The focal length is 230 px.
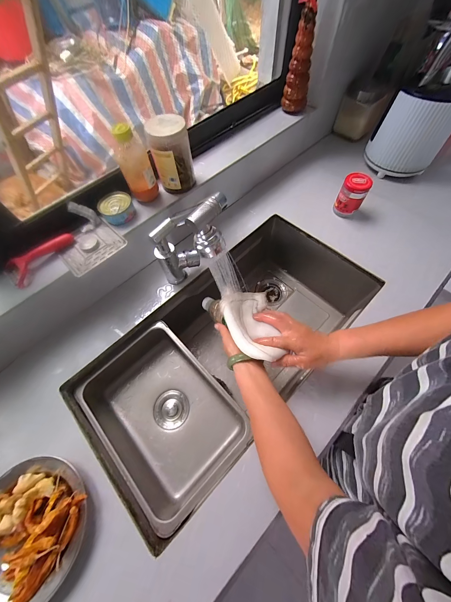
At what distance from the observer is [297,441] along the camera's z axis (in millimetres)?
312

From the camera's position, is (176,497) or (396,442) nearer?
(396,442)

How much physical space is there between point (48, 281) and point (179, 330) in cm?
35.3

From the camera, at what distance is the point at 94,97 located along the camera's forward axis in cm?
188.0

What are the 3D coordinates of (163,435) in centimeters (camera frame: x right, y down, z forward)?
(-14.6, 31.5, 53.5)

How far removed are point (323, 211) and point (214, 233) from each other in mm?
510

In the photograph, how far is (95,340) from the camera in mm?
784

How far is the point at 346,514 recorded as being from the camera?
0.20 meters

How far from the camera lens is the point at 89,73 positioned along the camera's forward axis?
1777 mm

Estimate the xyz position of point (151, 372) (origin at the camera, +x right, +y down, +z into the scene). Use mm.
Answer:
(-197, 190, 608)

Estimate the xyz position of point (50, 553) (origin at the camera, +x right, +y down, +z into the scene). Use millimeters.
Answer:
(-265, 383, 346)

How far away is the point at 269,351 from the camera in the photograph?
0.39 metres

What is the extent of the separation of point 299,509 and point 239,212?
0.64 meters

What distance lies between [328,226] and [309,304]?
9.84 inches

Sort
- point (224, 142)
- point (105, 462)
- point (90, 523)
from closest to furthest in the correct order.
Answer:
point (90, 523) → point (105, 462) → point (224, 142)

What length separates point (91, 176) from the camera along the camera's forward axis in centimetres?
221.2

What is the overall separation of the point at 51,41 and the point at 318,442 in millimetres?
2961

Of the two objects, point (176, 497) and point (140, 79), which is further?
point (140, 79)

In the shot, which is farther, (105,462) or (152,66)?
(152,66)

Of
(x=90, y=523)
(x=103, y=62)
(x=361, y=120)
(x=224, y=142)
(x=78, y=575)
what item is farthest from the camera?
(x=103, y=62)

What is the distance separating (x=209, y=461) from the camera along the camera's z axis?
0.49m

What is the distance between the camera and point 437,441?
177 mm

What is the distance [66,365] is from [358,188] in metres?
0.95
